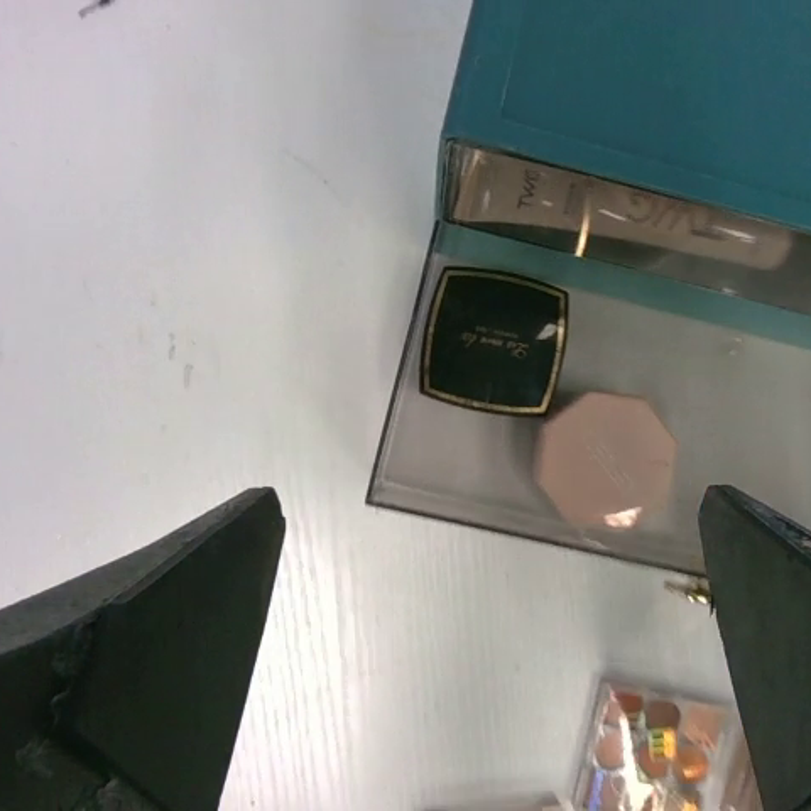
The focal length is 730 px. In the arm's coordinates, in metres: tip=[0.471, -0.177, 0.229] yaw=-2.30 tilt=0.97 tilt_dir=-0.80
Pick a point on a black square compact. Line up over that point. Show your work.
Black square compact: pixel (495, 337)
Going straight down, the gripper lands at: (452, 482)
Offset right in the picture ≈ 0.020 m
Offset up in the picture ≈ 0.068 m
Picture right, in the arm's axes = (cos(yaw), sin(yaw)) = (cos(-2.30), sin(-2.30)) = (-0.666, -0.746)
Picture up, in the arm's axes = (-sin(yaw), cos(yaw)) = (0.746, -0.666)
Move = offset right × picture right + offset up × picture up = 0.020 × (-0.666, -0.746) + 0.068 × (0.746, -0.666) = (0.037, -0.060) m
Target = tip + move = (0.471, -0.177) + (0.037, -0.060) = (0.508, -0.237) m
Distance to move = √(0.037² + (-0.060)²) = 0.070 m
Lined up already (within 0.02 m)? 0.070 ≥ 0.02, so no
